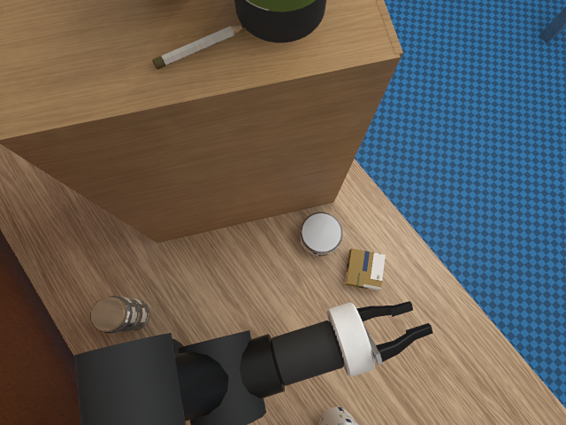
Which one is more distant from the lens: the spot at pixel <245, 362> or the jar near <119, 314>? the jar near <119, 314>
How far is the can near <320, 234> from where the picture was taken in m? No need to be exact. about 0.79 m
Estimate depth: the pencil near <195, 46>. Measure in m. No need to be exact. about 0.37 m
